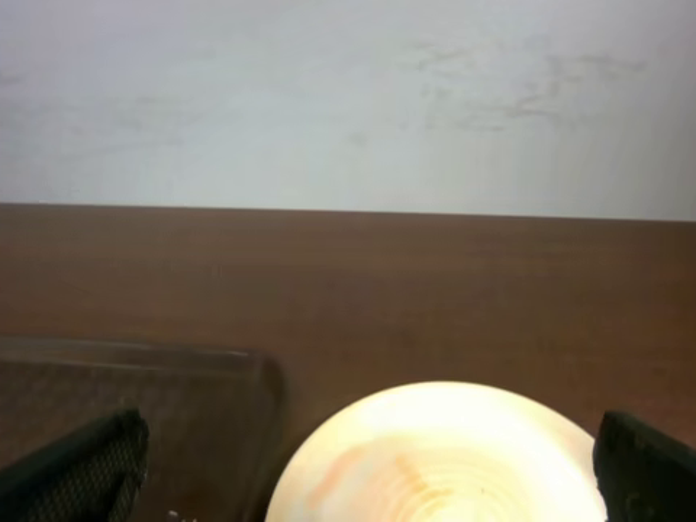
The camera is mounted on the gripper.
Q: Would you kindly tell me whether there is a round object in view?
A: Yes, there is.
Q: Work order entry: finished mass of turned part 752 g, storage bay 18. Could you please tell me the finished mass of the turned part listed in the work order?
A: 752 g
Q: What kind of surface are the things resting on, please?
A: They are resting on a dark brown surface that looks like wood.
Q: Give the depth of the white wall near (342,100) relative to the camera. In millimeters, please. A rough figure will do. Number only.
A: 566
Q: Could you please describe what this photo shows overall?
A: A round, pale, brightly lit object with a wood-like ring pattern is partly visible at the bottom, on a dark brown surface. To its left is a dark brown, tray-like object with a rounded corner, and dark gripper fingers reach in from both lower corners. A pale, slightly marked surface fills the top of the view.
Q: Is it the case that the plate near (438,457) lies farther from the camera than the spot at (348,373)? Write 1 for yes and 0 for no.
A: 0
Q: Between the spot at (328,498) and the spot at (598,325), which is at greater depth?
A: spot at (598,325)
